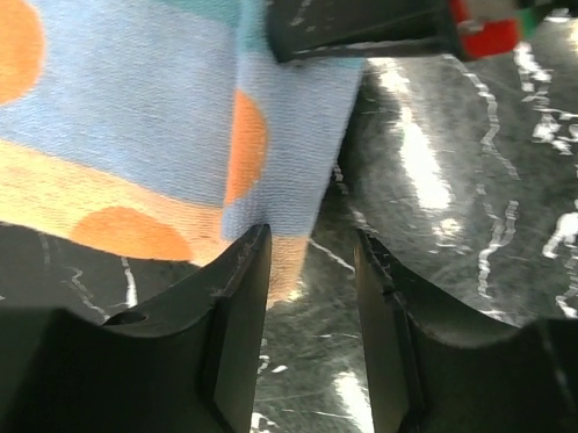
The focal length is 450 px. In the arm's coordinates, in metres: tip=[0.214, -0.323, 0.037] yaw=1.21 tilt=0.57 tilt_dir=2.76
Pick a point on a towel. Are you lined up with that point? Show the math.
Towel: pixel (125, 118)
Going straight down, the gripper lands at: (311, 231)
Gap right in the picture: about -0.061 m
Gap up in the picture: about 0.039 m
Picture right, in the arm's axes = (cos(yaw), sin(yaw)) = (cos(1.21), sin(1.21)) = (0.353, 0.936)
Picture up, in the arm's axes = (-sin(yaw), cos(yaw)) = (-0.936, 0.353)
Move = gap right * picture right + gap up * picture up = -0.061 * (0.353, 0.936) + 0.039 * (-0.936, 0.353) = (-0.058, -0.043) m
New position = tip + move = (0.214, -0.323) + (-0.058, -0.043) = (0.156, -0.366) m
Distance to move = sqrt((-0.058)^2 + (-0.043)^2) = 0.072 m
Lined up (within 0.02 m)? 0.072 >= 0.02, so no
